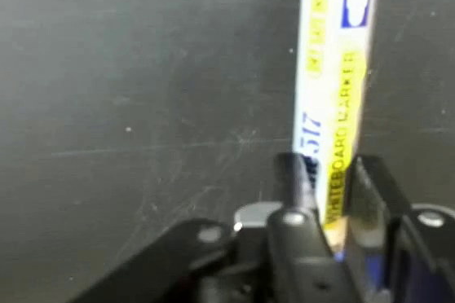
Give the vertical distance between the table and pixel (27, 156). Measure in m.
0.000 m

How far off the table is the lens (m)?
0.198 m

